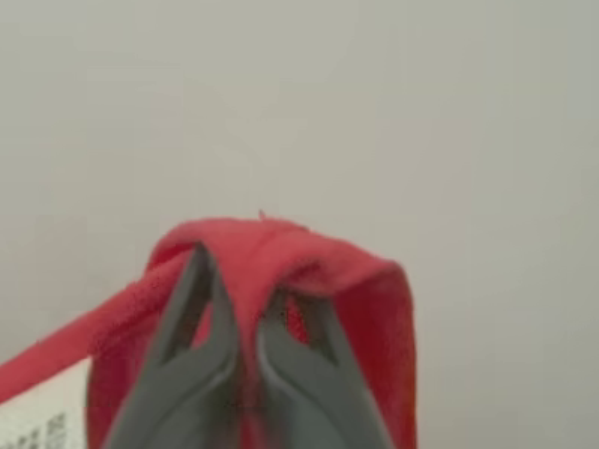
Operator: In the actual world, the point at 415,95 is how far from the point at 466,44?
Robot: Around 1.3 inches
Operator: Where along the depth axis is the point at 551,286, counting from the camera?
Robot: Around 13.9 inches
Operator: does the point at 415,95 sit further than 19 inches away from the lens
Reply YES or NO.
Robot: NO
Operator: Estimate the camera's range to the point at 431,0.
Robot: Around 13.8 inches
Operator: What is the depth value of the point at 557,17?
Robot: Around 13.1 inches
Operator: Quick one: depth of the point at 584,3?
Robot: Around 12.9 inches
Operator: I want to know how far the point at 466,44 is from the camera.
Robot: Around 13.7 inches
